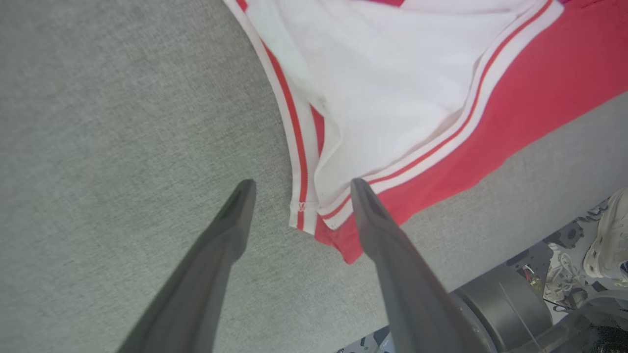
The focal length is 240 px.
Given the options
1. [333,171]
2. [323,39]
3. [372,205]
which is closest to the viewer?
[372,205]

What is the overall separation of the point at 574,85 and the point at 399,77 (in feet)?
0.430

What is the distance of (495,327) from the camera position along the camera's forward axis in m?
0.330

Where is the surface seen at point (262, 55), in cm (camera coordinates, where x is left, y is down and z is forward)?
(2.6, -5.7, 11.9)

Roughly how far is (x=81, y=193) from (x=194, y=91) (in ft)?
0.270

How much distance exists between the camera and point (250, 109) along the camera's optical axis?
4.91 inches

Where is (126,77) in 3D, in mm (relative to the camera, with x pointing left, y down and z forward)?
(92, -44, 113)

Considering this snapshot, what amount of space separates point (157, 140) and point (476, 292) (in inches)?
18.27

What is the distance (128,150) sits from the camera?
120mm

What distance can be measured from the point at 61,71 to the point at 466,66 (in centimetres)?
21.3

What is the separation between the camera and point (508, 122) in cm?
15.0

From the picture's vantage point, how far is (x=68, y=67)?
10.8 cm

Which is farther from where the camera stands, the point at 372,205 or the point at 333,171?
the point at 333,171

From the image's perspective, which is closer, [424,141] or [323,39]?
[323,39]

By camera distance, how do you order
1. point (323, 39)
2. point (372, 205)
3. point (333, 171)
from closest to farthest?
point (372, 205) → point (323, 39) → point (333, 171)

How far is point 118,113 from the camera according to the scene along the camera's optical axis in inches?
4.56

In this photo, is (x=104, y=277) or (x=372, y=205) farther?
(x=104, y=277)

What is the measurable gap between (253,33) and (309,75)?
0.111 ft

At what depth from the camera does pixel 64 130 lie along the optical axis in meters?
0.114

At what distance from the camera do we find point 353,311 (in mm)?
185

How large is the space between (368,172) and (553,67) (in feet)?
0.453

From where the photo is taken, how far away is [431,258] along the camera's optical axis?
182mm

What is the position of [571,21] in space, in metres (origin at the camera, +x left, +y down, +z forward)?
(-0.161, -0.092, 0.138)
